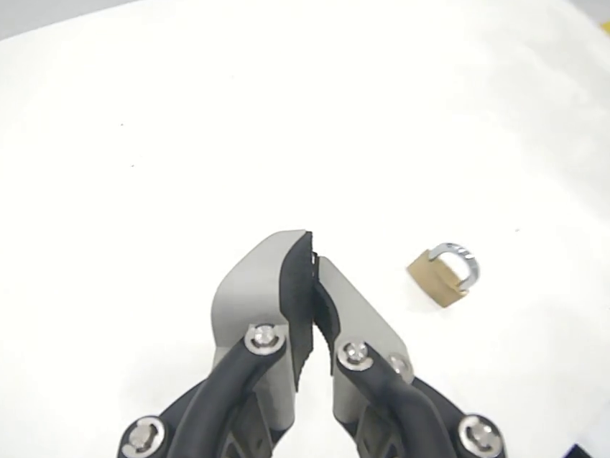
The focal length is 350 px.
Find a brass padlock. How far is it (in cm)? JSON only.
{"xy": [436, 279], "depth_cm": 26.0}
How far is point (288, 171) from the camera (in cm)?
30.7
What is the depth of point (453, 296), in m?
0.260
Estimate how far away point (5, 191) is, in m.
0.260
